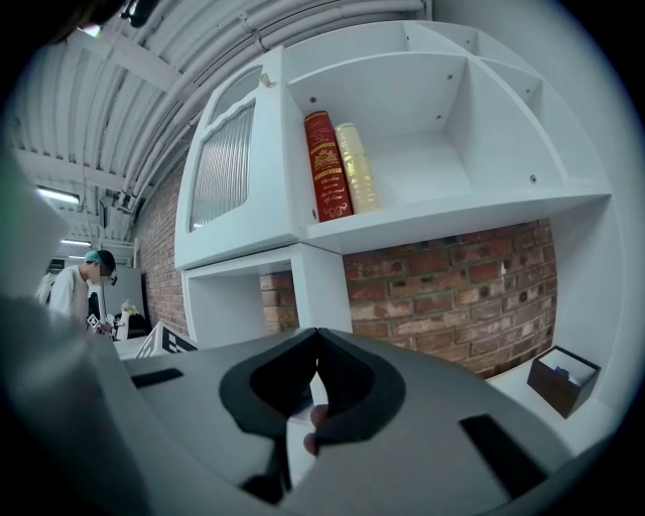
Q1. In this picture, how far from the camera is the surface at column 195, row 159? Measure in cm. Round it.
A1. That's 25 cm.

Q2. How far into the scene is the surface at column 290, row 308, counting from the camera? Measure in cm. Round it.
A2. Looks like 50 cm.

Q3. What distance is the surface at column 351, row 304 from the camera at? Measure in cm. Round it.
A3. Estimated at 44 cm.

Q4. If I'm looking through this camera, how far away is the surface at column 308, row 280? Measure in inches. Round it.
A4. Its depth is about 7 in.

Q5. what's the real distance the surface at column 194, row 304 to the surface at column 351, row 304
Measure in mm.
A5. Close to 399 mm.

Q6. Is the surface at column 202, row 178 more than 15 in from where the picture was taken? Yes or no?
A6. no

